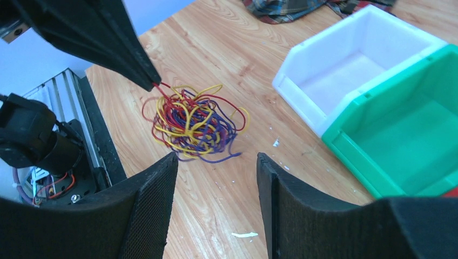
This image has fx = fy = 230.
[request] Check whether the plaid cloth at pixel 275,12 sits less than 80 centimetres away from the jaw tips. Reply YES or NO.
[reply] YES
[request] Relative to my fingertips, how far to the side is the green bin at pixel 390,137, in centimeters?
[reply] right 22.7
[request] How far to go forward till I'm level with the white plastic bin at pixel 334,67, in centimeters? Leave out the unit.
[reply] 25.6
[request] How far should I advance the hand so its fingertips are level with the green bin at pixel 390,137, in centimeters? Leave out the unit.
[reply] 11.2
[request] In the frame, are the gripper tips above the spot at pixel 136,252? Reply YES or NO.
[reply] YES
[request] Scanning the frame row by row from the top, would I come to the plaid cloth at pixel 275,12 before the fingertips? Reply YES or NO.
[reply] YES
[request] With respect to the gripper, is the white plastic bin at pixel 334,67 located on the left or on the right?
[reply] right
